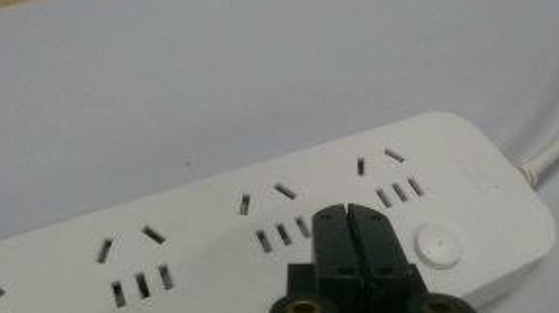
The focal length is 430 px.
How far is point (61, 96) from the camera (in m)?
0.19
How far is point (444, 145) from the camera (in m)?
0.15
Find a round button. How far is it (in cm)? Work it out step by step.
Location: (436, 247)
Edges: (421, 230), (454, 263)
Size in pixels = sqrt((454 - 421)^2 + (263 - 230)^2) = 47 px
Real size ≈ 1.4 cm
Depth = focal length * real size / size in pixels = 430 * 1.4 / 47 = 12.8 cm
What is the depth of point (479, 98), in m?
0.22
